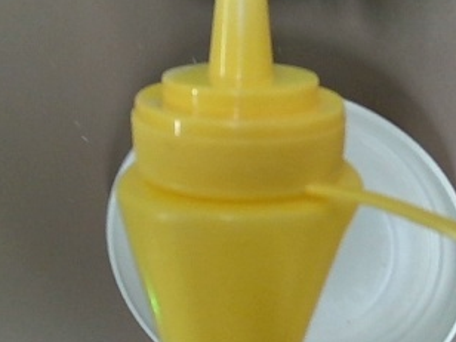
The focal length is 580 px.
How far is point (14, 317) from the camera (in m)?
0.405
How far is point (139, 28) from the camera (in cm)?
29.4
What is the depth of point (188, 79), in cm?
10.7
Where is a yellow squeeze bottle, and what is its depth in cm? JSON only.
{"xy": [237, 132], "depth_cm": 9.8}
